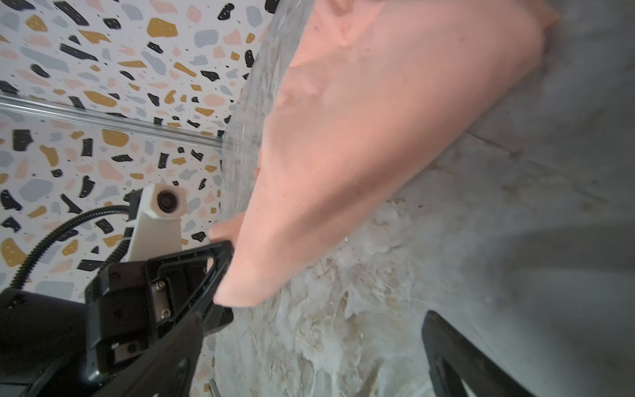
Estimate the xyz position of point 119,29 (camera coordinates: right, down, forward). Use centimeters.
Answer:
(-38.6, -31.2, 44.5)

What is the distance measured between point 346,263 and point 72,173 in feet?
2.715

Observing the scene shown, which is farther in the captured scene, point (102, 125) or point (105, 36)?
point (102, 125)

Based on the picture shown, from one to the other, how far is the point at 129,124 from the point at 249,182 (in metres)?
0.528

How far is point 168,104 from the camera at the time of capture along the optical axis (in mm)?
644

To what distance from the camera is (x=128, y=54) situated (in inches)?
19.45

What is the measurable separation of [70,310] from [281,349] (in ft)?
0.690

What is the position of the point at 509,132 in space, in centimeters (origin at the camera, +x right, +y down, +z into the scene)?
(9.0, -2.7, 10.2)

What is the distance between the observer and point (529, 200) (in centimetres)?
9.5

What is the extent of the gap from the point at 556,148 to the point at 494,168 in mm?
21

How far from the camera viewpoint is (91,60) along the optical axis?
50.0 centimetres

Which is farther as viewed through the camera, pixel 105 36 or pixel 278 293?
pixel 105 36

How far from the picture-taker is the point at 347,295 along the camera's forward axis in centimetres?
18.5

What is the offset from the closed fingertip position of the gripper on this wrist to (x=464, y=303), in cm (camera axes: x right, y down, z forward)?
(7.7, 0.0, 1.8)

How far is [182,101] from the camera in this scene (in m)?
0.641

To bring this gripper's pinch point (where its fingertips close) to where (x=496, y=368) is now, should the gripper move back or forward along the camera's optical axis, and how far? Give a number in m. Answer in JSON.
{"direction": "back", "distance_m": 0.030}

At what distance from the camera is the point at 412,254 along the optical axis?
139 millimetres

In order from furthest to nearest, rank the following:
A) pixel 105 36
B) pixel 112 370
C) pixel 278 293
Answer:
pixel 105 36 > pixel 278 293 > pixel 112 370

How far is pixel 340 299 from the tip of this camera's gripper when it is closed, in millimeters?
107

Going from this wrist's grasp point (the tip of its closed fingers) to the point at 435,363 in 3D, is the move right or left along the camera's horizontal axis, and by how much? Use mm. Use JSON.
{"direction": "right", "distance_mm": 48}

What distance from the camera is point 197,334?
91mm

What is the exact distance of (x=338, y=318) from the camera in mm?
193

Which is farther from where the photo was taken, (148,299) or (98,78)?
(98,78)

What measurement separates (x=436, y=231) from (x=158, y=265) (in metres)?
0.203

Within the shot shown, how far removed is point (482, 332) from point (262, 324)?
31.0cm

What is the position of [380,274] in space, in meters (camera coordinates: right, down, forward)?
(0.048, 0.052, 0.158)

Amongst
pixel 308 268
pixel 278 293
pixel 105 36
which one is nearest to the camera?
pixel 308 268
